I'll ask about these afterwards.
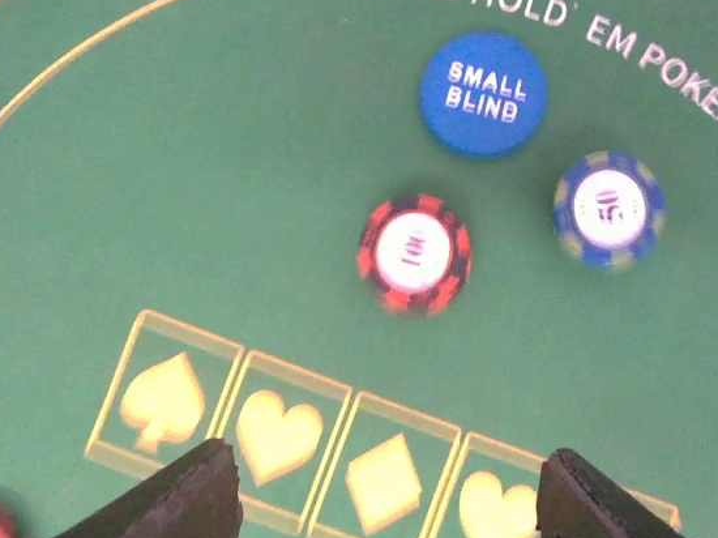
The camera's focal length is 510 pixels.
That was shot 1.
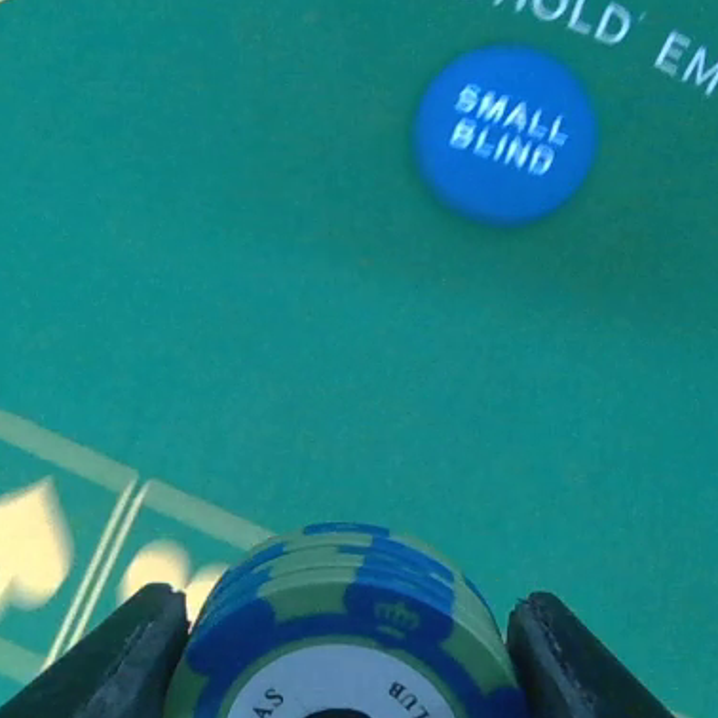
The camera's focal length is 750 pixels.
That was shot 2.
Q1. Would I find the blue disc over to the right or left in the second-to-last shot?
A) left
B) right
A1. B

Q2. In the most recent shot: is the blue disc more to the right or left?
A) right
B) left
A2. A

